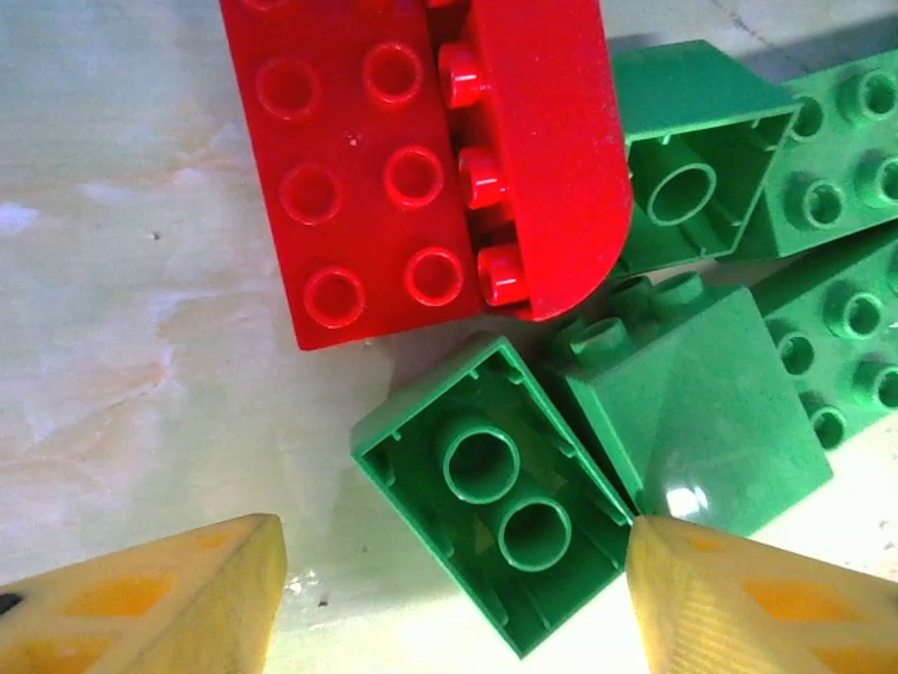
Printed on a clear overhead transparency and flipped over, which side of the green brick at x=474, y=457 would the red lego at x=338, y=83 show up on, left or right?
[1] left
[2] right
[2]
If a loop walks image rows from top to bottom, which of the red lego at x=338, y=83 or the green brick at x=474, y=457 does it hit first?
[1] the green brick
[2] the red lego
[2]
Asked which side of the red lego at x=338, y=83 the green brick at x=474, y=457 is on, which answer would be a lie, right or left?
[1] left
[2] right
[1]
